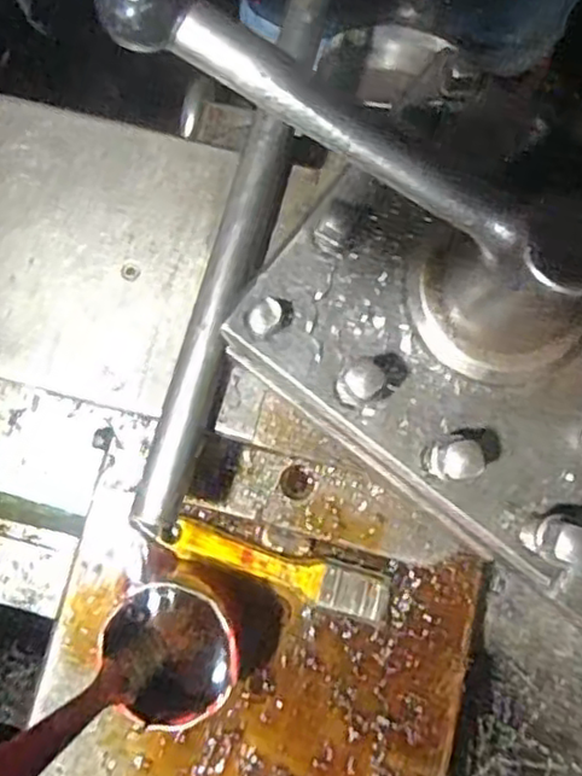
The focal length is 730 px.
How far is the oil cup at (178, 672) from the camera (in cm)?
34.4
